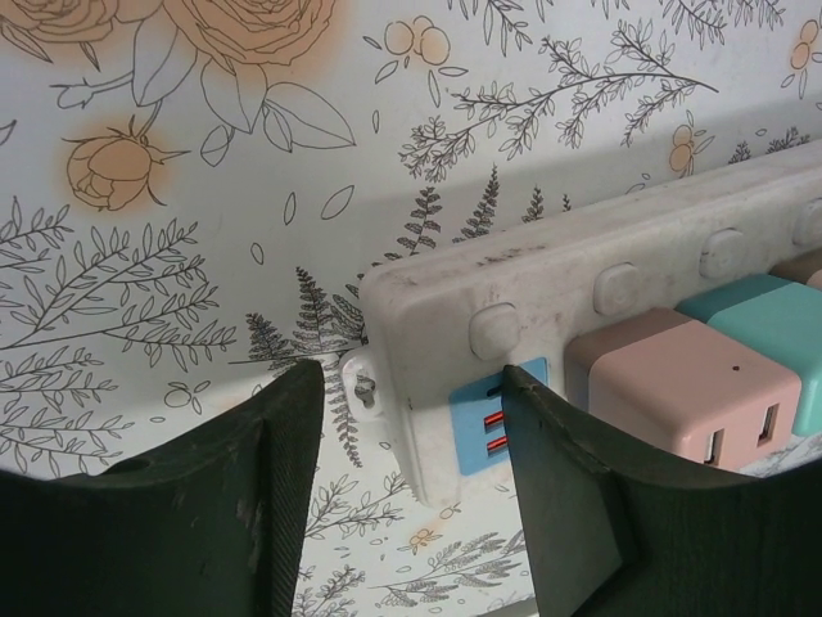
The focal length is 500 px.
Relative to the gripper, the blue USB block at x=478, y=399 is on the right.
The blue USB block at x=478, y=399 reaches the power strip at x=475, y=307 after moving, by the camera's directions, 2mm to the left, 27mm up and 12mm back.
